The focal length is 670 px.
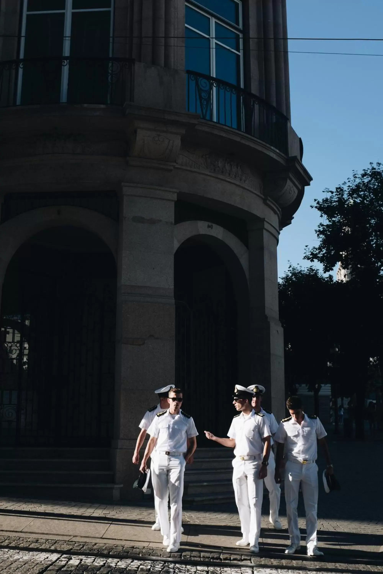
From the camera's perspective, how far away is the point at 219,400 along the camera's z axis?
13.8m

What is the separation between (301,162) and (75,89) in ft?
15.8

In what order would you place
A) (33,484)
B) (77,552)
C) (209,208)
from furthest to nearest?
(209,208)
(33,484)
(77,552)

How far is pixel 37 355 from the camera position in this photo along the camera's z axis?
14.9m

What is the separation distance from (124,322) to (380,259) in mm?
21426

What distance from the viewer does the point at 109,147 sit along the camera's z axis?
471 inches

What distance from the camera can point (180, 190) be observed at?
1226 cm

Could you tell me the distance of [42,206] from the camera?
12461 millimetres

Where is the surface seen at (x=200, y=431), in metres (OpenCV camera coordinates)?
(0.20, 3.06, 14.24)

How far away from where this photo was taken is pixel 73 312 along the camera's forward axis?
15625 mm

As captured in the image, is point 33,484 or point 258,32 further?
point 258,32

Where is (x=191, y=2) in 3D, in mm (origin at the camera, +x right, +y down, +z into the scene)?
(2, -5818, 13750)

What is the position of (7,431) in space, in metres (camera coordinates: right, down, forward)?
(-3.49, 2.75, 12.82)

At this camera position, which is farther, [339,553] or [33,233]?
[33,233]

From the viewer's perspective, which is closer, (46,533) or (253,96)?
(46,533)

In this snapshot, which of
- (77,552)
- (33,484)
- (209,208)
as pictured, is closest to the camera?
(77,552)

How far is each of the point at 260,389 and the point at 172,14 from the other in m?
7.49

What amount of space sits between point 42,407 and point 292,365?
2109cm

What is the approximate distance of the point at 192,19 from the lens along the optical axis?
13.7 m

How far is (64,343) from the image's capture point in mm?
15570

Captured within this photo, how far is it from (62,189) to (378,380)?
39567 mm

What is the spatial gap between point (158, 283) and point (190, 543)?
517cm

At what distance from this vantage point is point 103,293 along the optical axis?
12.8 m
